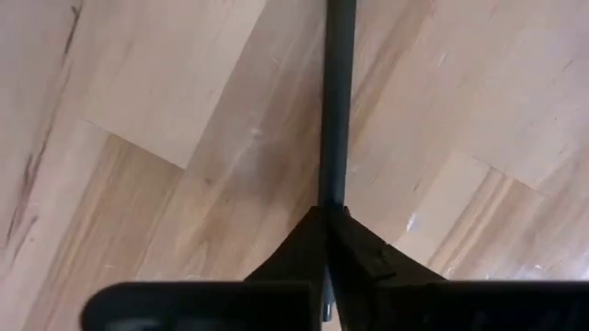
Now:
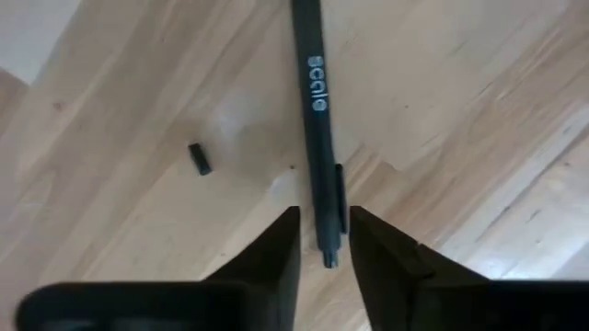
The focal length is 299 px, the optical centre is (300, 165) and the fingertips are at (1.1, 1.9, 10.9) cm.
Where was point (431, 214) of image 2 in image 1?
[576, 228]
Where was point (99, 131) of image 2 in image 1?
[245, 199]
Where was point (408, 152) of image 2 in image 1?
[544, 165]
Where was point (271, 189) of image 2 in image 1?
[409, 226]
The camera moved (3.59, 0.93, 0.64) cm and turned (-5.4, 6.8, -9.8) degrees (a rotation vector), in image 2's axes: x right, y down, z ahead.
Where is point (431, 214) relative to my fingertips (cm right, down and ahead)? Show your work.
In image 1: (576, 228)
Lens distortion: small
Corrected for the turn = (576, 228) rotated by (5.4, -6.8, 9.8) degrees = (502, 233)
Shift in x = 502 - 431 = 71 px
Pixels from centre = 502 - 300 = 202 px
Depth = (focal length × move right - pixels from centre × move ahead) / shift = (299 × 3.59 - 202 × 0.64) / 71 = (1073.41 - 129.28) / 71 = 944.13 / 71 = 13.3 cm
Right of the camera = (x - centre x) × depth / focal length = (431 - 300) × 13.3 / 299 = 5.8 cm
Down from the camera = (y - centre y) × depth / focal length = (214 - 165) × 13.3 / 299 = 2.2 cm
Offset = (right, down, depth) - fingertips = (5.8, 2.2, 13.3) - (1.1, 1.9, 10.9) = (4.7, 0.3, 2.4) cm
Between the fingers? no
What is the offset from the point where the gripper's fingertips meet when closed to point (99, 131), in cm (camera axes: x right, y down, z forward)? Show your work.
In image 1: (245, 199)
Lens distortion: small
Corrected for the turn = (245, 199) rotated by (5.4, -6.8, 9.8) degrees = (205, 158)
Shift in x = 205 - 99 = 106 px
Pixels from centre = 205 - 300 = -95 px
Depth = (focal length × move right - pixels from centre × move ahead) / shift = (299 × 3.59 - (-95) × 0.64) / 106 = (1073.41 - (-60.8)) / 106 = 1134.21 / 106 = 10.7 cm
Right of the camera = (x - centre x) × depth / focal length = (99 - 300) × 10.7 / 299 = -7.2 cm
Down from the camera = (y - centre y) × depth / focal length = (131 - 165) × 10.7 / 299 = -1.2 cm
Offset = (right, down, depth) - fingertips = (-7.2, -1.2, 10.7) - (1.1, 1.9, 10.9) = (-8.3, -3.1, -0.2) cm
Between the fingers? no
